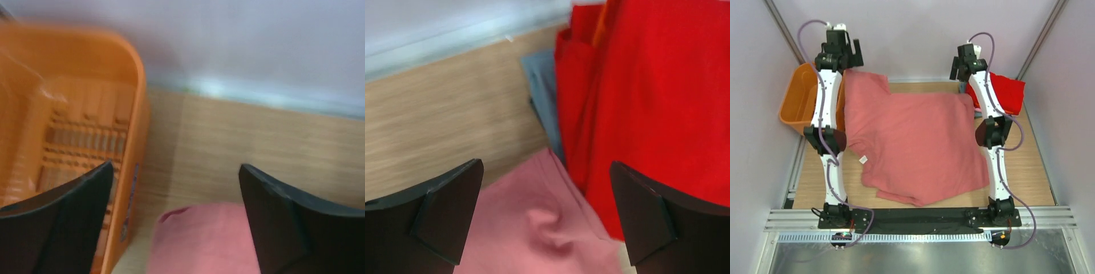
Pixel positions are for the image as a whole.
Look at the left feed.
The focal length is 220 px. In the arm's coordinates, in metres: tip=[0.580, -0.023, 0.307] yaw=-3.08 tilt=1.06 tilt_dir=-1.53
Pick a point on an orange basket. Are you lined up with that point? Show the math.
Orange basket: pixel (139, 126)
Going straight down, the gripper lands at: (175, 174)
Offset right in the image: about -0.047 m
Offset up in the image: about 0.060 m
Image right, in the arm's axes = (cos(yaw), sin(yaw)) = (cos(-3.08), sin(-3.08)) = (-0.998, -0.062)
Image up, in the arm's axes = (-sin(yaw), cos(yaw)) = (0.062, -0.998)
Move = offset right * image right + offset up * image up = -0.047 * (-0.998, -0.062) + 0.060 * (0.062, -0.998) = (0.051, -0.057) m
Target = tip + move = (0.580, -0.023) + (0.051, -0.057) = (0.631, -0.080) m
Distance to move = sqrt(0.051^2 + (-0.057)^2) = 0.076 m
Lined up (within 0.02 m)? 0.076 >= 0.02, so no
